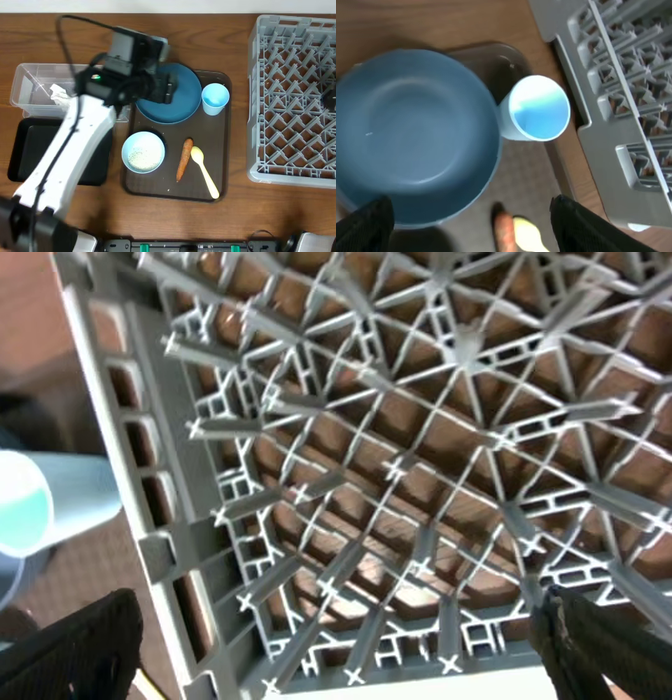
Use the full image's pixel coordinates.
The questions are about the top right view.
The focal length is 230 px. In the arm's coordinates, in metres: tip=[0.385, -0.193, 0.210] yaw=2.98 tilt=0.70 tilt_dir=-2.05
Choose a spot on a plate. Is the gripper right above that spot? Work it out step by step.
Plate: pixel (410, 133)
Spot straight below the gripper: (428, 183)
Offset right in the picture ≈ -0.027 m
Offset up in the picture ≈ 0.065 m
Picture right, in the arm's axes = (cos(yaw), sin(yaw)) = (cos(2.98), sin(2.98)) = (-0.987, 0.161)
Picture up, in the arm's axes = (-sin(yaw), cos(yaw)) = (-0.161, -0.987)
Move = offset right * picture right + offset up * picture up = -0.027 * (-0.987, 0.161) + 0.065 * (-0.161, -0.987) = (0.016, -0.069) m
Goal = tip + move = (0.385, -0.193) + (0.016, -0.069) = (0.401, -0.262) m
Distance to move = sqrt(0.016^2 + (-0.069)^2) = 0.071 m
Lined up (within 0.02 m)? 0.071 >= 0.02, so no
